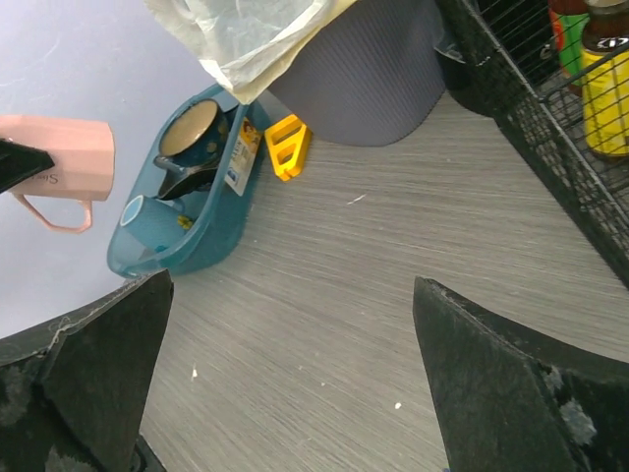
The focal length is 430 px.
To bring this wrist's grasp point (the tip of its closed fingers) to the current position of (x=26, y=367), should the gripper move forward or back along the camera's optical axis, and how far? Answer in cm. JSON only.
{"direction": "back", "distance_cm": 7.9}

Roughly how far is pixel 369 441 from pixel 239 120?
17.72 inches

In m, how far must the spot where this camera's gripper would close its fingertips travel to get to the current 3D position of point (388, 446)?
0.254

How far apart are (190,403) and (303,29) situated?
16.67 inches

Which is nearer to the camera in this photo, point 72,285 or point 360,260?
point 360,260

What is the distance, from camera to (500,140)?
0.430 m

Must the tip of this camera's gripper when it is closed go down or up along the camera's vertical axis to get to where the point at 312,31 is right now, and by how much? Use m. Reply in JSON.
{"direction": "up", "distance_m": 0.192}

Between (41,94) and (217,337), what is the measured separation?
518mm

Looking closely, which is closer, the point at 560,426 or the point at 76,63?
the point at 560,426

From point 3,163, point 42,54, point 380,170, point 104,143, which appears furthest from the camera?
point 42,54

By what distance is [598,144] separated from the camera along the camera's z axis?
0.301 metres

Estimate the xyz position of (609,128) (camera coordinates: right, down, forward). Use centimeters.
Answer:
(19.2, -7.0, 28.2)

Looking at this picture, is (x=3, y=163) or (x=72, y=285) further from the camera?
(x=72, y=285)

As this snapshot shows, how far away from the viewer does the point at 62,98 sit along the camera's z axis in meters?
0.709

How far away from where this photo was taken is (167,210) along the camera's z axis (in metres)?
0.641

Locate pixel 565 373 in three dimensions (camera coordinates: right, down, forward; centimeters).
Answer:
(4.0, 2.2, 6.9)

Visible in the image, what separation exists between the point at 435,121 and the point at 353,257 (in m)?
0.187

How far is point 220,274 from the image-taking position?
59.5cm

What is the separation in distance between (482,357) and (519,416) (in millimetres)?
17

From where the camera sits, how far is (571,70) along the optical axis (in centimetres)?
33.0

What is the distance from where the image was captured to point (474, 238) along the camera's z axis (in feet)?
1.287

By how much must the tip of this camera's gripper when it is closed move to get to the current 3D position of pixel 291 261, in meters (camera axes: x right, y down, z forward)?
(-0.020, 0.013, 0.373)

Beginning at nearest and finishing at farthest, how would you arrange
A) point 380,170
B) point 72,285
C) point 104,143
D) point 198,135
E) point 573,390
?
1. point 573,390
2. point 104,143
3. point 380,170
4. point 198,135
5. point 72,285

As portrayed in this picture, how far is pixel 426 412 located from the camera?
338mm

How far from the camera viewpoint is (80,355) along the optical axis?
8.7 cm

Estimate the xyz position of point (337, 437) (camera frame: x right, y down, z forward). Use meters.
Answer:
(0.020, 0.176, 0.371)

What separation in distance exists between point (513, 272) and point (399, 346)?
0.114 metres
